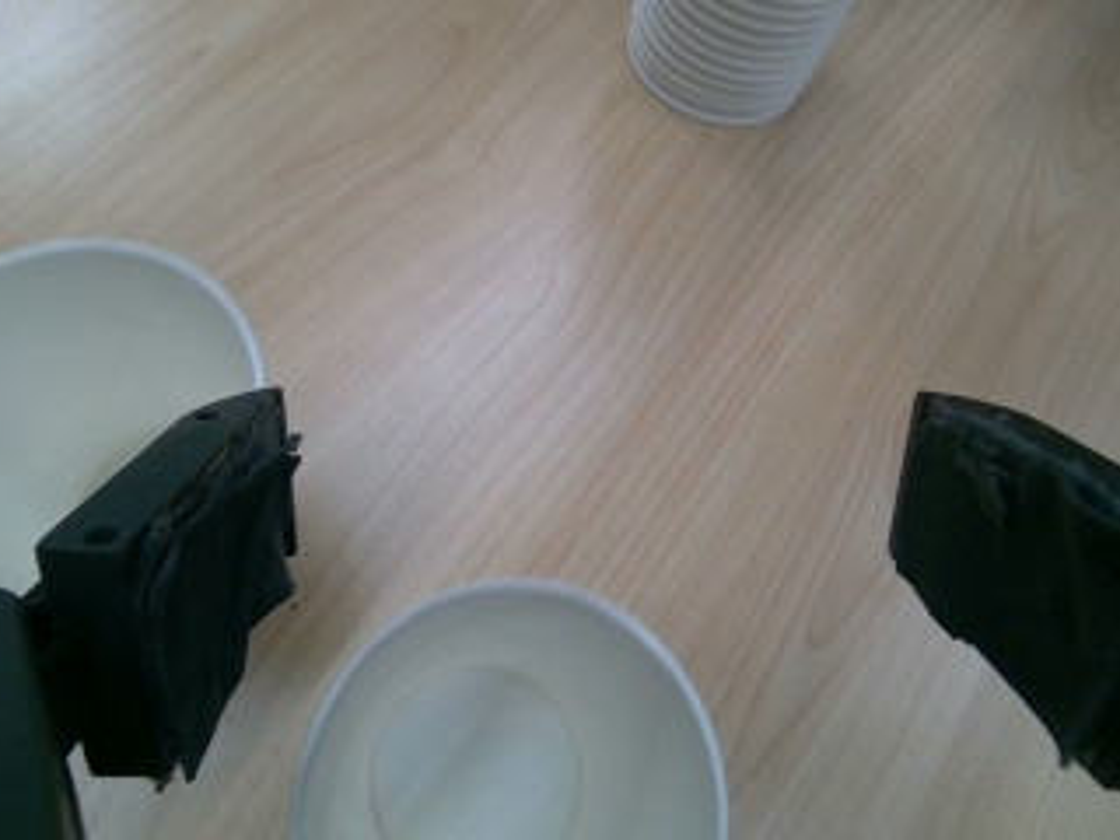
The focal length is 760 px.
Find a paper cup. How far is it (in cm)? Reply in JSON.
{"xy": [509, 726], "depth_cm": 19.9}
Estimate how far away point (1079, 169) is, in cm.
30.6
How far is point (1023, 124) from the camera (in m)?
0.312
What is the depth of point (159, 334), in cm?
17.3
